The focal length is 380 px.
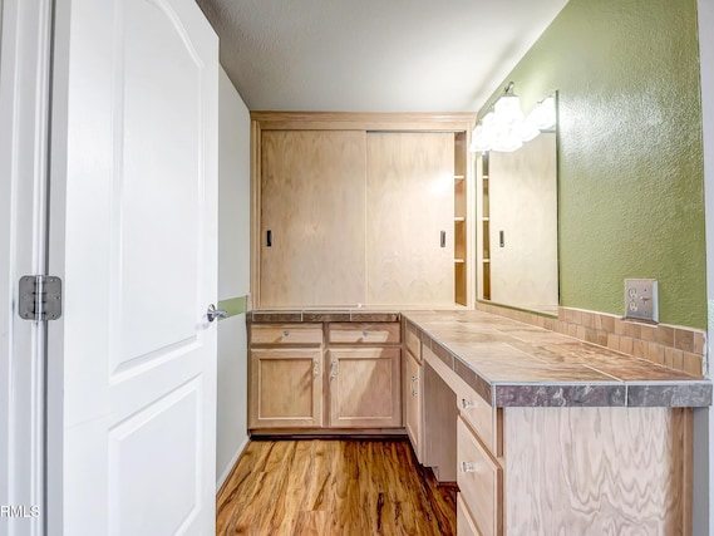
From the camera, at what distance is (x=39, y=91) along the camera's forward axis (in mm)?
694

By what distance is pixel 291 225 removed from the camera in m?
2.63

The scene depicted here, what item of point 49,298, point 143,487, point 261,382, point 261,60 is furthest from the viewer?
point 261,382

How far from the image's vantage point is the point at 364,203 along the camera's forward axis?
264 cm

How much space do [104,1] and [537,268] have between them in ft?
5.78

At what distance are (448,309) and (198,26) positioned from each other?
6.84 ft

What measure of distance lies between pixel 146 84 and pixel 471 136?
7.14 feet

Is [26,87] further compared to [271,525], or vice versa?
[271,525]

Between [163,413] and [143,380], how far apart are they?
0.50ft

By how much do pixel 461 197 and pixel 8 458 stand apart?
8.52 ft

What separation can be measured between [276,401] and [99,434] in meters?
1.76

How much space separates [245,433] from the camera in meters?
2.40

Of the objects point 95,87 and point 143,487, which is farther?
point 143,487

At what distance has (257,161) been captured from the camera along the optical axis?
2.56 metres

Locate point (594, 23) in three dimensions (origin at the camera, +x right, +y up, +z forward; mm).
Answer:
(820, 847, 1335)

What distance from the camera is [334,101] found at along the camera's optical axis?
2.43 m

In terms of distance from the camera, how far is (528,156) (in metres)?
1.83

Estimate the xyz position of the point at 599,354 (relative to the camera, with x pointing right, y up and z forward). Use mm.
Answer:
(730, -261, 1164)

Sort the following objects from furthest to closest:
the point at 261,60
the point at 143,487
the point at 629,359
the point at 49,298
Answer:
the point at 261,60 > the point at 629,359 > the point at 143,487 > the point at 49,298

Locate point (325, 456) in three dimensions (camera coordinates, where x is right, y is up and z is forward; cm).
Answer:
(-19, -112, 226)

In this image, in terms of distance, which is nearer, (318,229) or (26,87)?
(26,87)

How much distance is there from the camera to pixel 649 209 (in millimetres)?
1084

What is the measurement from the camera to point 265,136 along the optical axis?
8.61 ft
